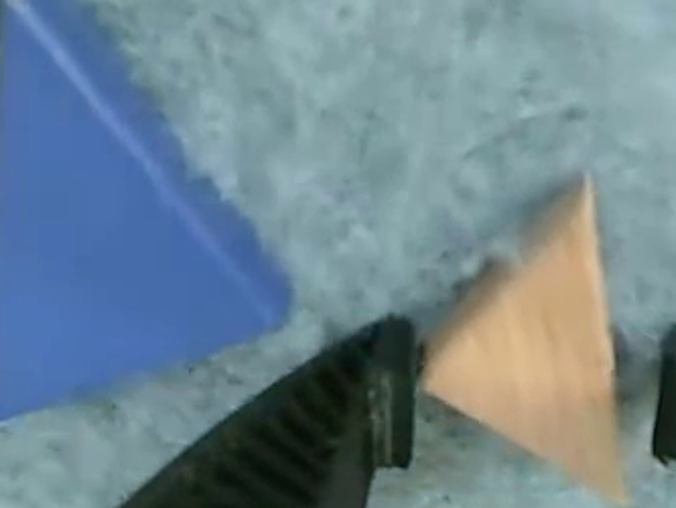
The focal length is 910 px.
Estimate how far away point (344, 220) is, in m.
0.11
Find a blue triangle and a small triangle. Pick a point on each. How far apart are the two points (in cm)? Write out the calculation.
Blue triangle: pixel (126, 271), depth ≈ 10.7 cm
Small triangle: pixel (522, 358), depth ≈ 11.1 cm
Offset in the image plane ≈ 4.8 cm
Depth offset = 11.1 - 10.7 = 0.4 cm
Straight-line distance = √(offset in the image plane² + depth offset²) = √(4.8² + 0.4²) = 4.8 cm
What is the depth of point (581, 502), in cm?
14.0
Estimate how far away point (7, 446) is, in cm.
13.7
